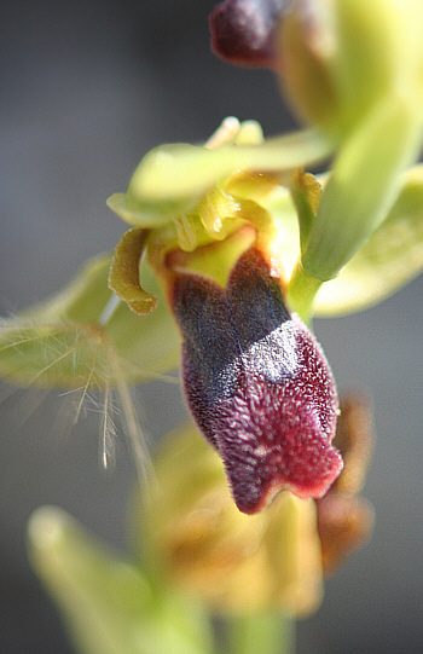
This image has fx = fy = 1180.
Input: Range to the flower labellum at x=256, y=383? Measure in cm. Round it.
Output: Depth: 6 centimetres.
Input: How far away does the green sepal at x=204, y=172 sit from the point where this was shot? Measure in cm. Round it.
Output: Estimated at 5 centimetres.
